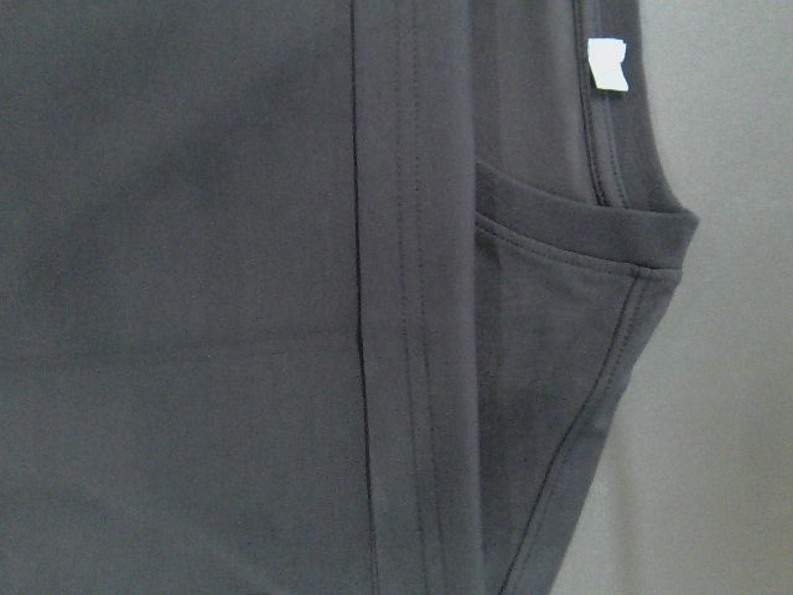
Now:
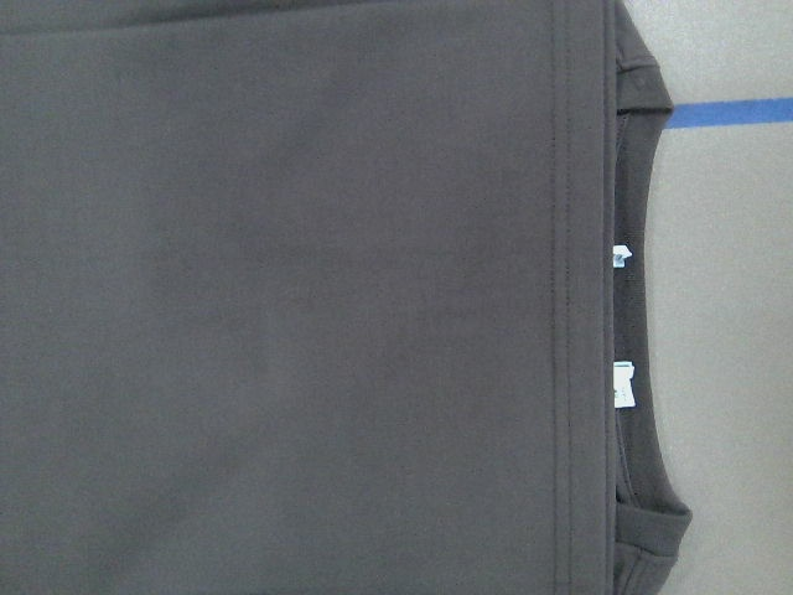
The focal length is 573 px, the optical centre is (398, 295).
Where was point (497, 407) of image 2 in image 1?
[460, 94]
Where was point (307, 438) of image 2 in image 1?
[206, 139]
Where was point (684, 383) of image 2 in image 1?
[681, 69]
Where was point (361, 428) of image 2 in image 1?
[281, 124]
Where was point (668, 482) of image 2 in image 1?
[667, 185]
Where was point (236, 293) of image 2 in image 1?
out of view
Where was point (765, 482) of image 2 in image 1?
[775, 185]
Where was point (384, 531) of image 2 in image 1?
[311, 259]
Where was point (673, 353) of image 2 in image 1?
[668, 34]
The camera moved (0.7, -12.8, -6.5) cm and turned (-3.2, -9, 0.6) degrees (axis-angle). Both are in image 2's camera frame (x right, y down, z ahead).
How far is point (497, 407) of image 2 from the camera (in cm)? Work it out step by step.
Match in image 1: (460, 94)
Lens distortion: small
Corrected for the turn = (460, 94) rotated by (3.2, 9, -0.6) degrees = (553, 49)
Shift in y = 49 - 407 = -358 px
Pixels from centre = 49 - 295 = -246 px
Depth = (focal length * move down - pixels from centre * move ahead) / shift = (573 * (-12.8) - (-246) * (-6.5)) / (-358) = (-7334.4 - 1599) / (-358) = -8933.4 / (-358) = 25.0 cm
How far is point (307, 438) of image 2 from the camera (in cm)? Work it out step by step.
Match in image 1: (206, 139)
Lens distortion: small
Corrected for the turn = (206, 139) rotated by (3.2, 9, -0.6) degrees = (298, 112)
Shift in y = 112 - 438 = -326 px
Pixels from centre = 112 - 295 = -183 px
Depth = (focal length * move down - pixels from centre * move ahead) / shift = (573 * (-12.8) - (-183) * (-6.5)) / (-326) = (-7334.4 - 1189.5) / (-326) = -8523.9 / (-326) = 26.1 cm
